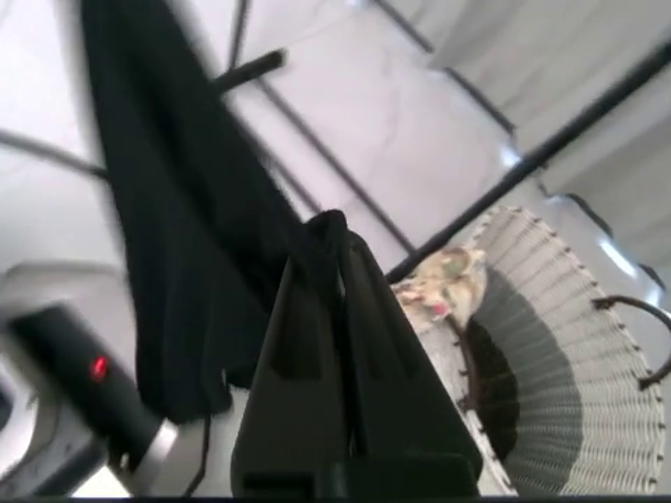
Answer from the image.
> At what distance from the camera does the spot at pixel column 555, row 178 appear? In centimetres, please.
About 147.0 centimetres.
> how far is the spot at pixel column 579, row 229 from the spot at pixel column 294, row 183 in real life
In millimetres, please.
My estimate is 928 millimetres.
